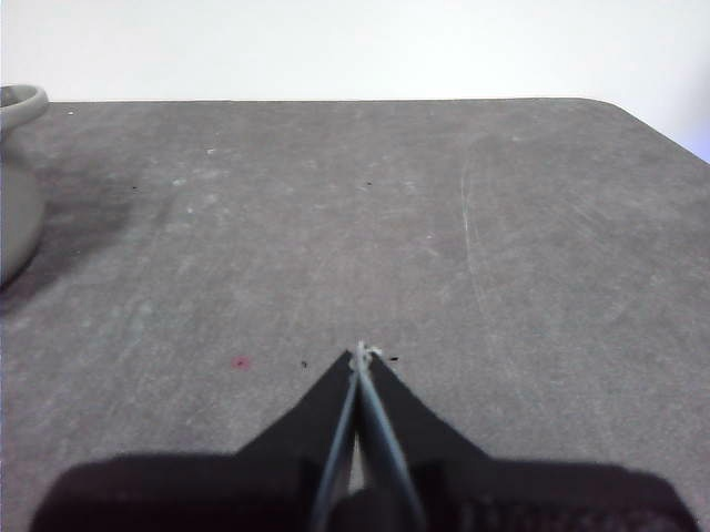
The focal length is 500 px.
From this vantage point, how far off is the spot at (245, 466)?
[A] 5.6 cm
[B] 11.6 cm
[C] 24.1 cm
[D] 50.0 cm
A

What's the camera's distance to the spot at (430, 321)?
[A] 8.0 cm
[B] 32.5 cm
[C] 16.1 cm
B

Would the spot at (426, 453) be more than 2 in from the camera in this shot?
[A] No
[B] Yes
B

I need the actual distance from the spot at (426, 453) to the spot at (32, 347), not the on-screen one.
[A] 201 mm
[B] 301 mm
B

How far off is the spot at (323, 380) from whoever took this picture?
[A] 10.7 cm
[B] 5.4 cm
A

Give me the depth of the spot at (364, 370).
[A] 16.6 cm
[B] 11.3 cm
B

